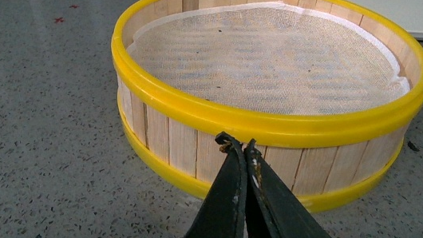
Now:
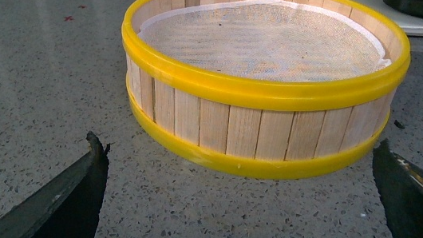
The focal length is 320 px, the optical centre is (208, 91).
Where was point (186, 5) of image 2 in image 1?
[183, 9]
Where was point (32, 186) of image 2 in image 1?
[10, 225]
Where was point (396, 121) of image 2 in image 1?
[409, 143]
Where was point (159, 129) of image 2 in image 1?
[152, 156]
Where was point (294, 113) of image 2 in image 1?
[302, 150]
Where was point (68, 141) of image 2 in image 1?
[52, 168]
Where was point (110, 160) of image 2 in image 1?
[98, 191]
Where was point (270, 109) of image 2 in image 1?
[276, 146]
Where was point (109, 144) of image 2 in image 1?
[98, 172]
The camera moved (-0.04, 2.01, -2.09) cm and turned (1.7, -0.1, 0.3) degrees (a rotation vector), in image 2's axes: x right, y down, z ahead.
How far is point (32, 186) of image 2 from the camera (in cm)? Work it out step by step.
In image 1: (10, 225)
Lens distortion: small
Corrected for the turn = (10, 225) rotated by (-1.7, 0.1, -0.3) degrees = (9, 237)
Disparity in y = 237 - 186 = 51 px
Pixels from centre = 237 - 91 = 146 px
Depth = (focal length * move down - pixels from centre * move ahead) / disparity = (320 * 2.01 - 146 * (-2.09)) / 51 = (643.2 - (-305.14)) / 51 = 948.34 / 51 = 18.6 cm
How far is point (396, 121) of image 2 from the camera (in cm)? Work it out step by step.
In image 1: (409, 143)
Lens distortion: small
Corrected for the turn = (409, 143) rotated by (-1.7, 0.1, -0.3) degrees = (411, 152)
Disparity in y = 152 - 121 = 31 px
Pixels from centre = 152 - 91 = 61 px
Depth = (focal length * move down - pixels from centre * move ahead) / disparity = (320 * 2.01 - 61 * (-2.09)) / 31 = (643.2 - (-127.49)) / 31 = 770.69 / 31 = 24.9 cm
